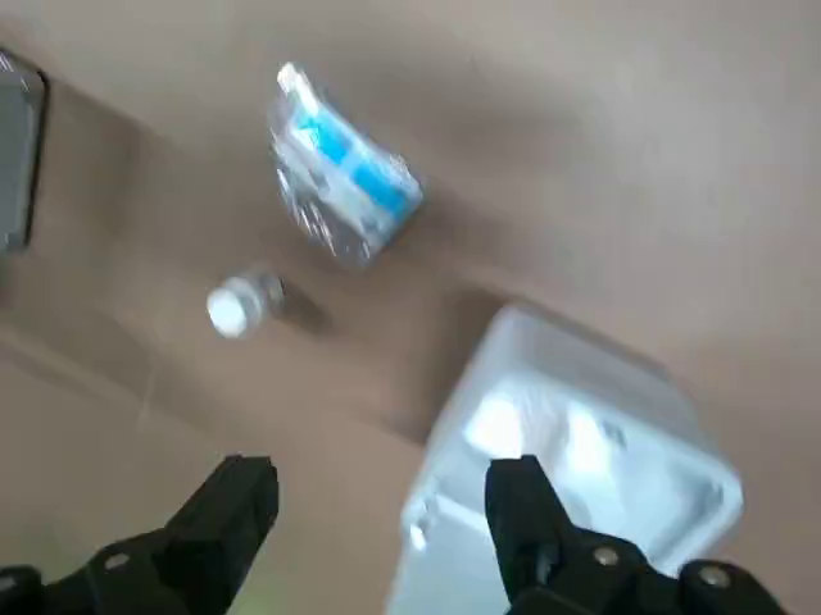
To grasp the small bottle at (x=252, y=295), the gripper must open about 39 millimetres.
